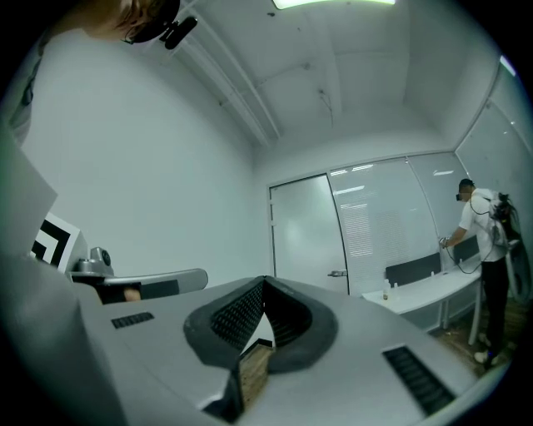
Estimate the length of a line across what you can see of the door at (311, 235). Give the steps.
Physical size ≈ 90.4 cm
Edges: (272, 240), (340, 232)
Size in pixels = √((340 − 272)² + (240 − 232)²) = 68 px
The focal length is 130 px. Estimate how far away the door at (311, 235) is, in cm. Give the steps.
Depth = focal length × physical size / size in pixels = 130 × 90.4 / 68 = 172.8 cm
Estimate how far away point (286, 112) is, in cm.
194.3
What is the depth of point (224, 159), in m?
1.544
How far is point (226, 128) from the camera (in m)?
1.693
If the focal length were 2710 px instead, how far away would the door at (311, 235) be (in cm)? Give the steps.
Depth = focal length × physical size / size in pixels = 2710 × 90.4 / 68 = 3602.7 cm
